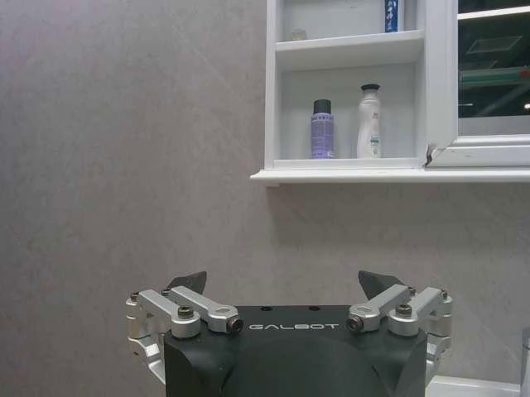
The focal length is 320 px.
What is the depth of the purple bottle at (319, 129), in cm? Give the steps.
True size ≈ 4.2 cm
Edges: (310, 129), (333, 129)
Size in pixels = 333 - 310 = 23 px
Distance = focal length · true size / size in pixels = 320 · 4.2 / 23 = 58.4 cm
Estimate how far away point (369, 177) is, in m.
0.537
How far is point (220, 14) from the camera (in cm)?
72.9
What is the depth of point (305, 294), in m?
0.675
